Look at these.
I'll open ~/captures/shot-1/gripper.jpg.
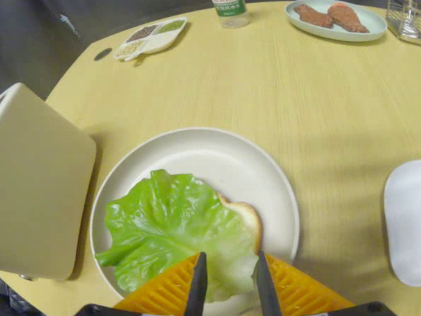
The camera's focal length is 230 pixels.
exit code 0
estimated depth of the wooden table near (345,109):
0.24 m
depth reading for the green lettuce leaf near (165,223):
0.19 m
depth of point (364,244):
0.16 m
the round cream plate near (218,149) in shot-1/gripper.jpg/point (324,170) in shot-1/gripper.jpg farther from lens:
the round cream plate near (218,149) in shot-1/gripper.jpg
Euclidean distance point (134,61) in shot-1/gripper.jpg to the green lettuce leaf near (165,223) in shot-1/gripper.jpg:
0.41 m
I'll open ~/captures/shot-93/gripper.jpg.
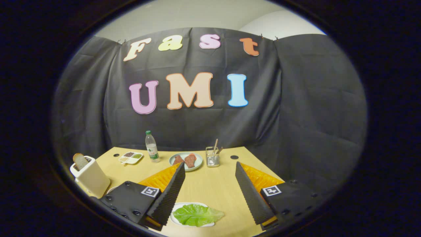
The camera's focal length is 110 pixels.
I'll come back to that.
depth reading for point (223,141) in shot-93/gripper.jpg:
0.91 m
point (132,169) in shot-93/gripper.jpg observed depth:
0.45 m
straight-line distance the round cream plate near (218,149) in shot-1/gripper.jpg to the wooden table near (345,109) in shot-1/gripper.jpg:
0.16 m
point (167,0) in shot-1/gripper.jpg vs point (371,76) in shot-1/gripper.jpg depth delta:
0.33 m
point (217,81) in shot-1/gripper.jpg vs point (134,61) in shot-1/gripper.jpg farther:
point (134,61) in shot-1/gripper.jpg
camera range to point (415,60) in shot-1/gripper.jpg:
0.26 m
